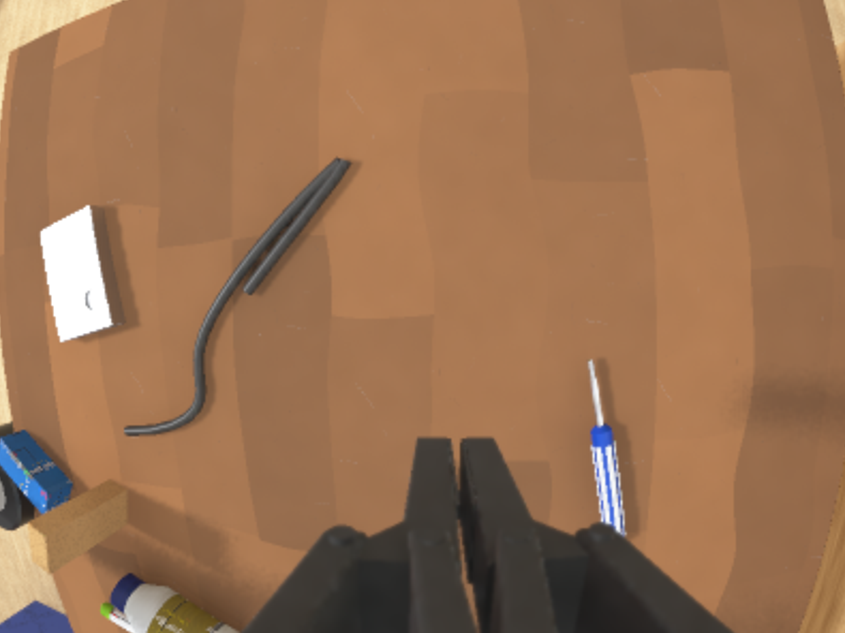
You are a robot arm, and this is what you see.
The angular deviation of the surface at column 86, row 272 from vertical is 90°.
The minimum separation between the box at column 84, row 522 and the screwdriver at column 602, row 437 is 300 mm.
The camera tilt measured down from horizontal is 78°.
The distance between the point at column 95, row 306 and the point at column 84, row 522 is 139 mm.
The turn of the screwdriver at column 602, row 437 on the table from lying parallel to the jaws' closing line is 76°.
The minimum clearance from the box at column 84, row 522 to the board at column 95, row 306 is 101 mm.
